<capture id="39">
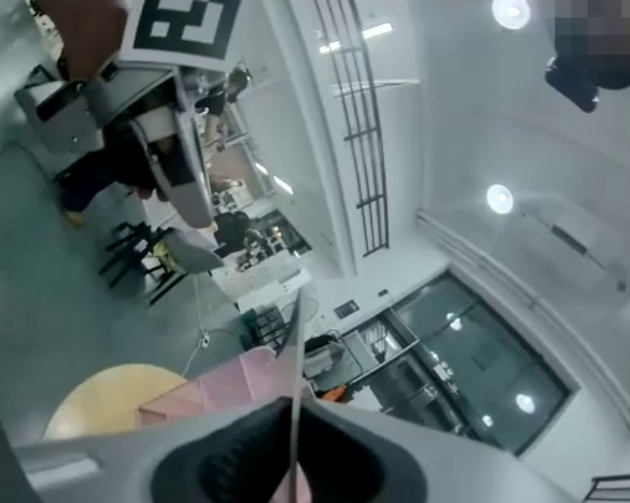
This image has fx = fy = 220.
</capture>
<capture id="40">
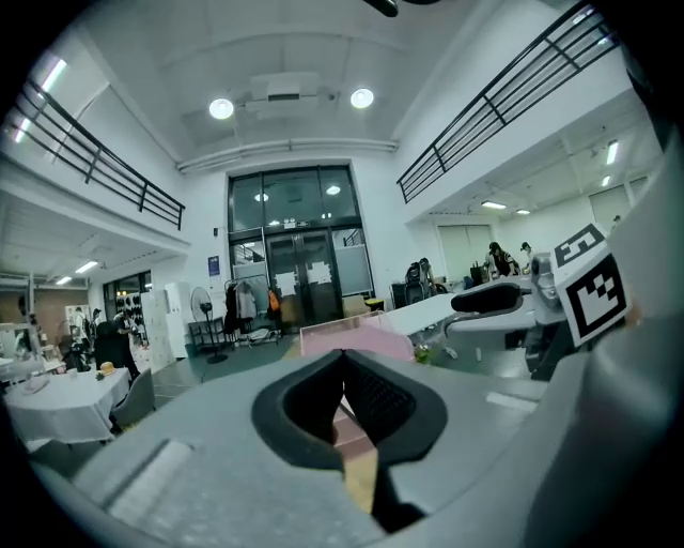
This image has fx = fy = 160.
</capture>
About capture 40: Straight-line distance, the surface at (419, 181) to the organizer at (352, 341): 427 centimetres.
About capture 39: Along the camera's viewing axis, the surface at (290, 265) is 508 centimetres out.
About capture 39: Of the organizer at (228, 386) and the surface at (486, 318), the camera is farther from the surface at (486, 318).
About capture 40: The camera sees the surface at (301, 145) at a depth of 347 centimetres.
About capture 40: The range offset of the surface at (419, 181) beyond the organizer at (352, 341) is 288 centimetres.
